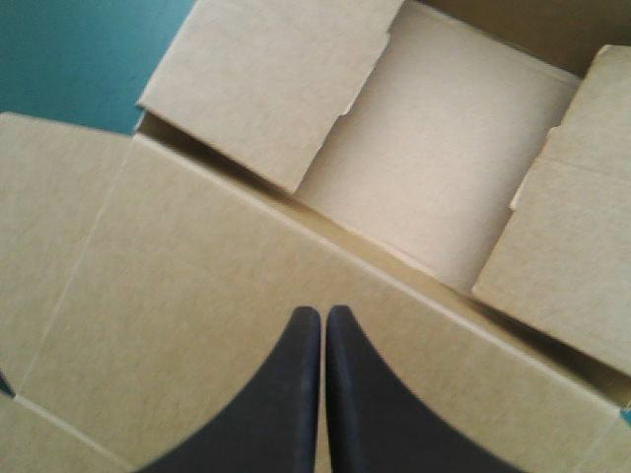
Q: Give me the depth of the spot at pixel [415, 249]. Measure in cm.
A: 34.2 cm
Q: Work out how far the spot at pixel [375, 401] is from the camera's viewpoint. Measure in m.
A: 0.078 m
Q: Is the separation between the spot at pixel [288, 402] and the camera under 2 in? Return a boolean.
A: false
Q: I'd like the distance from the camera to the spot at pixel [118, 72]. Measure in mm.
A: 384 mm
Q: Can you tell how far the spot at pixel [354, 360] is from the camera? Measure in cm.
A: 9.1 cm
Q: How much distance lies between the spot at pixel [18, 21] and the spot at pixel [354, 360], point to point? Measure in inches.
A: 17.1 in
